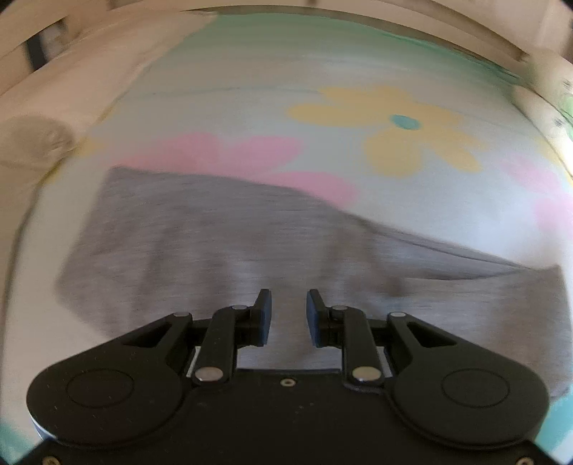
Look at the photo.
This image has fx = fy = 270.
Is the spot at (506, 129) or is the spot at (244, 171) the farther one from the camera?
The spot at (506, 129)
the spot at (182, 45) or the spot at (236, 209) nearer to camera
The spot at (236, 209)
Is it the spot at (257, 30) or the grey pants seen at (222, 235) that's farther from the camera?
The spot at (257, 30)
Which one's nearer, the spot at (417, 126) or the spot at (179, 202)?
The spot at (179, 202)
